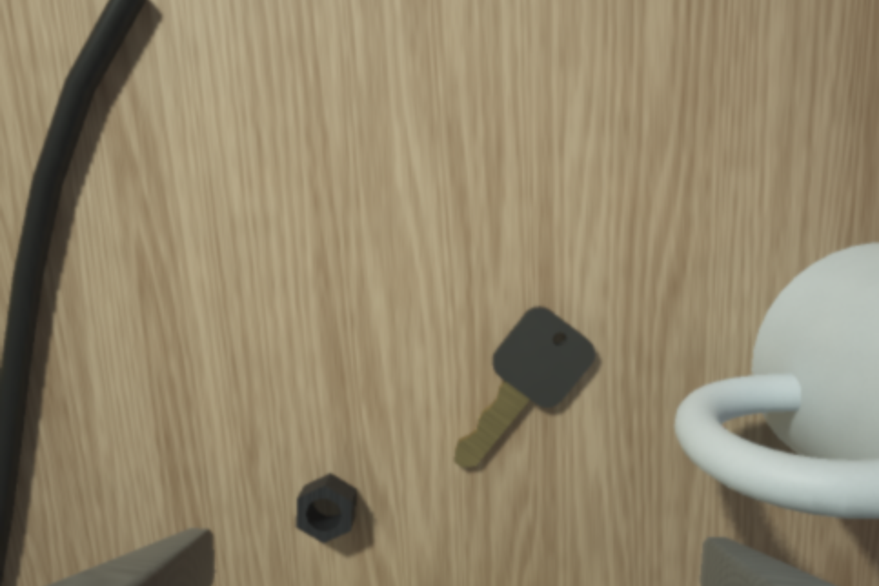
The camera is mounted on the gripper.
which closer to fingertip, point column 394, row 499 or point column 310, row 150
point column 394, row 499
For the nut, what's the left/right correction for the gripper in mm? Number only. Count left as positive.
42
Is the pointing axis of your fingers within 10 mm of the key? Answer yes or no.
no
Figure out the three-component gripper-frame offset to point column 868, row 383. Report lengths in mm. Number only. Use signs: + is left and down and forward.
[-86, -27, 20]
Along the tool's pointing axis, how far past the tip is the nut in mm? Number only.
67
